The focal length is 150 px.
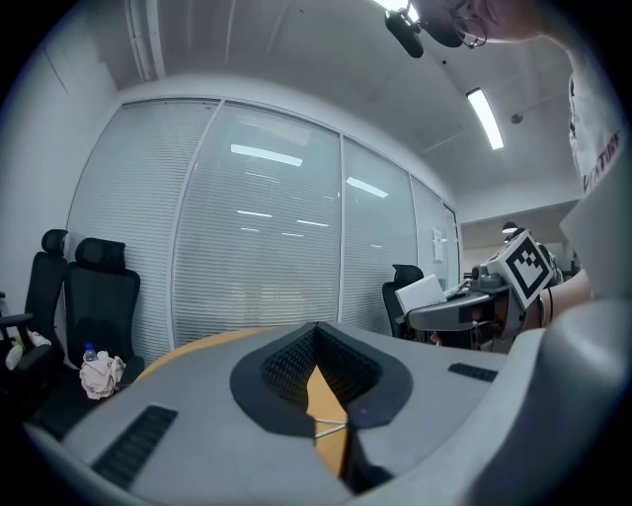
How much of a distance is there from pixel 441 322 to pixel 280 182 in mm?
1036

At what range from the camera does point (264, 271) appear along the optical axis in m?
0.85

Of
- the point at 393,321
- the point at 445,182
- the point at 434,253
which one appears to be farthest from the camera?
the point at 445,182

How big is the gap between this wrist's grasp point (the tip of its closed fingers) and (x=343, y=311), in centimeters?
102.5

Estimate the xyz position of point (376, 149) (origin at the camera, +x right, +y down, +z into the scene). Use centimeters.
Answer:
(68.3, -110.9, 138.2)

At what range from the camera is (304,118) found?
1042 mm

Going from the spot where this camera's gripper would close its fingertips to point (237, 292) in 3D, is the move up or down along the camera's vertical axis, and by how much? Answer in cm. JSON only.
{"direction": "down", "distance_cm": 18.2}

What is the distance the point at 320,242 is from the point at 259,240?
0.40 metres

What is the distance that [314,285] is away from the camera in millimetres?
967

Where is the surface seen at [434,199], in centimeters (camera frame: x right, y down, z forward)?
(193.6, -82.8, 194.0)

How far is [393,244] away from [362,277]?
502mm

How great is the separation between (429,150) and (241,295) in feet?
10.13

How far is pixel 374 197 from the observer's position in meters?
1.29

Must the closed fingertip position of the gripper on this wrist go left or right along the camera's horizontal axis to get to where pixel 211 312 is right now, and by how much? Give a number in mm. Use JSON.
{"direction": "left", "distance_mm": 583}

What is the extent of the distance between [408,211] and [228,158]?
1785 mm

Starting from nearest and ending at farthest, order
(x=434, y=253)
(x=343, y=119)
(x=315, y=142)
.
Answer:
(x=315, y=142) < (x=343, y=119) < (x=434, y=253)

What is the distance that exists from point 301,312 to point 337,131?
156.6 cm

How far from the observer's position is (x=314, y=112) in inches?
43.80

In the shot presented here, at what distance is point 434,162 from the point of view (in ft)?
7.08

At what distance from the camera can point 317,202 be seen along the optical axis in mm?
1029

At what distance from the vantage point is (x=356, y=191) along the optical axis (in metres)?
1.20

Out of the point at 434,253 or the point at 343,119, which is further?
the point at 434,253

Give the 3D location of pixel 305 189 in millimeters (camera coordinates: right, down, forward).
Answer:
(-62, -432, 1002)

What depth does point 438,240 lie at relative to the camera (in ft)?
6.00

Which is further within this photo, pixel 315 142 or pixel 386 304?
pixel 315 142

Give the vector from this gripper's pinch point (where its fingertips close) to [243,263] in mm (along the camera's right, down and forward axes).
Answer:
(-414, 20, 693)
